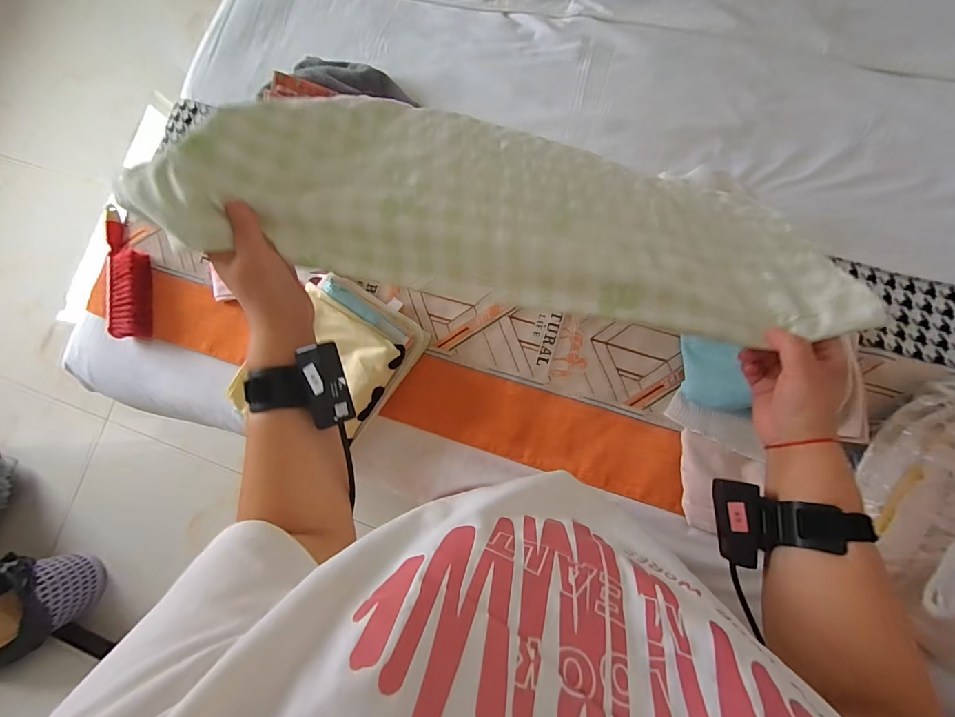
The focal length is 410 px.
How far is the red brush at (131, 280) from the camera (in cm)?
84.1
